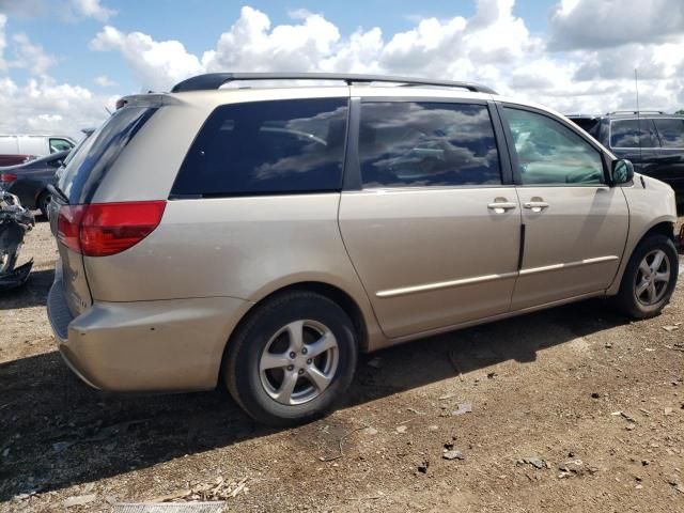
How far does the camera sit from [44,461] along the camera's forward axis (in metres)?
3.03

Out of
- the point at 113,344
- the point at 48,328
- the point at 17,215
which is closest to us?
the point at 113,344

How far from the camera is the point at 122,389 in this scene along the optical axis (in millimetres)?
2906

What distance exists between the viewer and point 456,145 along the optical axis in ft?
12.4

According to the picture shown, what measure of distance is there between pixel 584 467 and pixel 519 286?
1.41m

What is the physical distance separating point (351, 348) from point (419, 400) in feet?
1.99

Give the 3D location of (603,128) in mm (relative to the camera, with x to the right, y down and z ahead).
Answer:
(4153, -2030, 9383)

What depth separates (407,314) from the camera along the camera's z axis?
3.61m

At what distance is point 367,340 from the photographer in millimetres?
3531

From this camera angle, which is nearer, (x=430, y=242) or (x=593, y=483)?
(x=593, y=483)

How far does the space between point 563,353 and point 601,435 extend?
3.86 ft

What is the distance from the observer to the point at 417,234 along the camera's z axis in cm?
347

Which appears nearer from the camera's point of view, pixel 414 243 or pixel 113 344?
pixel 113 344

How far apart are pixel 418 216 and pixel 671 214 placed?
2698mm

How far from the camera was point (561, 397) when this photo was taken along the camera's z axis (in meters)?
3.67

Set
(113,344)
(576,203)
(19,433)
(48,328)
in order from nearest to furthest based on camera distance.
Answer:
(113,344)
(19,433)
(576,203)
(48,328)

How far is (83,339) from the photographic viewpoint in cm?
280

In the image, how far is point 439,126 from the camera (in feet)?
12.2

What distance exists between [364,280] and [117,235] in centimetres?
134

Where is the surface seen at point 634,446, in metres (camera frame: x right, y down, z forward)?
(1.54, 1.00, 3.11)

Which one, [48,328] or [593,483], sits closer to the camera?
[593,483]

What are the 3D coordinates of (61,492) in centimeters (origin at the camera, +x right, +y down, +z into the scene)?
(-132, 111, 278)

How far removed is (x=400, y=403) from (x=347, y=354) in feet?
1.68
